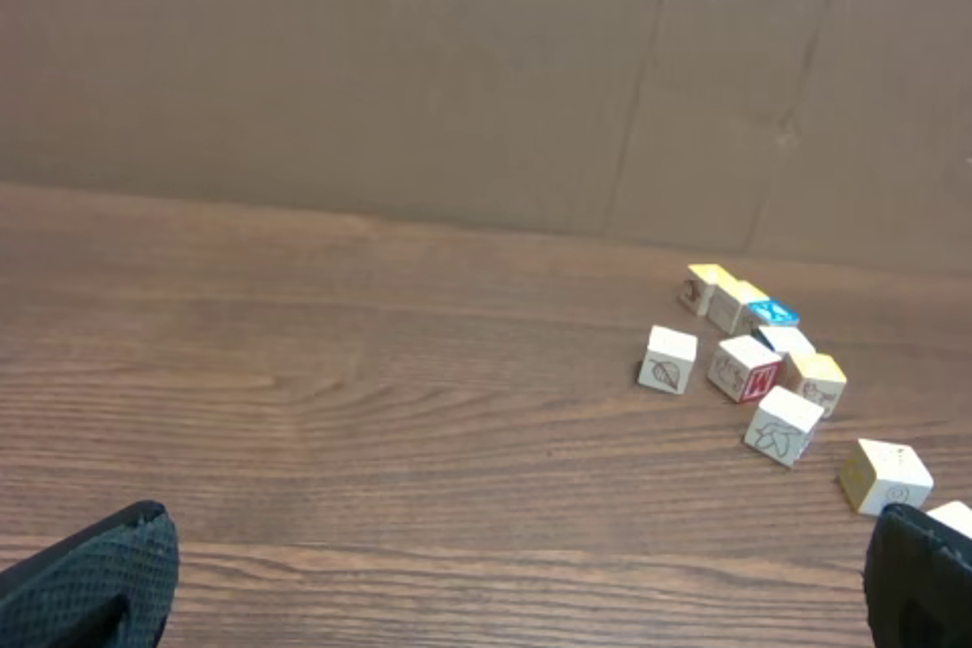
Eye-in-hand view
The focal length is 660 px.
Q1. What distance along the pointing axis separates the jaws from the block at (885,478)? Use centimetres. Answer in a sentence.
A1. Measured along the approach axis, the fingertips are short of the block at (885,478) by 19.6 centimetres.

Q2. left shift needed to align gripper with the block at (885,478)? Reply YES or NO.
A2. NO

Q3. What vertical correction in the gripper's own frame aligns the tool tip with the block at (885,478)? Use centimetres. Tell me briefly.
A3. You'd move 15.8 centimetres down.

